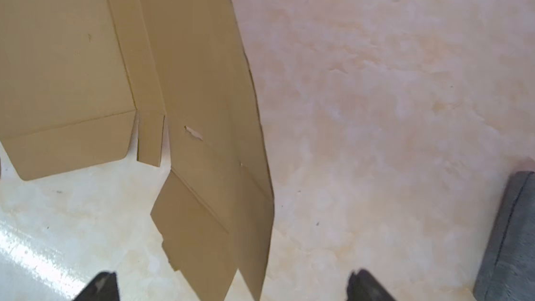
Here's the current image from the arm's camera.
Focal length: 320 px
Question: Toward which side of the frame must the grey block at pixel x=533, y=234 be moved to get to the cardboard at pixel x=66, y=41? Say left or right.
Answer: left

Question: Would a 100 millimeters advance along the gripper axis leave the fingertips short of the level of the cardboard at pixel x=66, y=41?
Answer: yes

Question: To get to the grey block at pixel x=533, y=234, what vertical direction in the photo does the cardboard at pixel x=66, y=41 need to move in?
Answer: down

